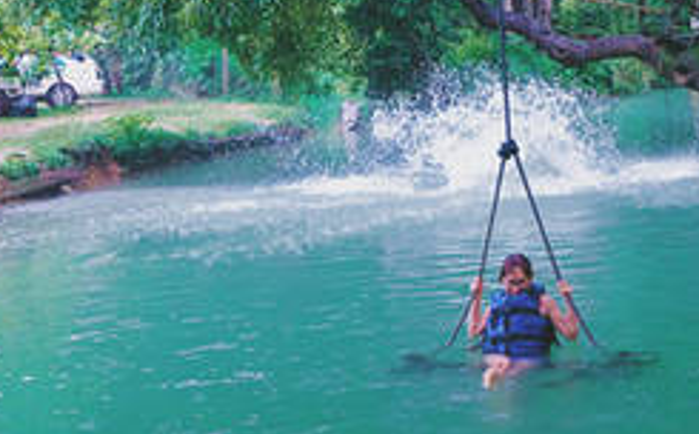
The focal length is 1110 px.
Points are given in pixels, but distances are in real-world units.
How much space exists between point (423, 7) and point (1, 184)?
1155 centimetres

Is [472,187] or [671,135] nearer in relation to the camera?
[472,187]

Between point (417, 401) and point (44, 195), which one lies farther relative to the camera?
point (44, 195)

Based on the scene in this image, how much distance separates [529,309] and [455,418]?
1.13m

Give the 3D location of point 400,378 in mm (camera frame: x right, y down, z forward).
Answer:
(382, 1135, 8106)

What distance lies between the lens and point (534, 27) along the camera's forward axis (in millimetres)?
22206

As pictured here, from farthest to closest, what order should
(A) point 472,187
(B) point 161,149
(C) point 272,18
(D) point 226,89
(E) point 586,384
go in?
(D) point 226,89
(B) point 161,149
(C) point 272,18
(A) point 472,187
(E) point 586,384

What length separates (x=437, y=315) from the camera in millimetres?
9908

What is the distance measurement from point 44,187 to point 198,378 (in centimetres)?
1508

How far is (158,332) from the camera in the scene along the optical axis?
1041 cm

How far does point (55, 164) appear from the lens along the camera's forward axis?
24.2 meters

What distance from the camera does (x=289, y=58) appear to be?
24341 mm

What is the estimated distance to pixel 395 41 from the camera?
29416 mm

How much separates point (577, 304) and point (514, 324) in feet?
6.79

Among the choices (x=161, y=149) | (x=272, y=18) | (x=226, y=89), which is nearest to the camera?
(x=272, y=18)

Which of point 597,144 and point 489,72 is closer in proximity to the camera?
point 597,144

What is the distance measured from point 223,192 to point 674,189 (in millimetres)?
8508

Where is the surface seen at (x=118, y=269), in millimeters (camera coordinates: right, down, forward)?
(-2631, 578, 13751)

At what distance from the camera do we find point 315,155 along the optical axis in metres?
27.7

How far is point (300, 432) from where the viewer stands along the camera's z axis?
7.23m

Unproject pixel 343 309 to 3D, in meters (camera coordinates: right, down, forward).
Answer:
(-0.03, 0.83, 10.45)

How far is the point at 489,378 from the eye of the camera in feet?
25.0

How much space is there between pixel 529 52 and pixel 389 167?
1324 cm
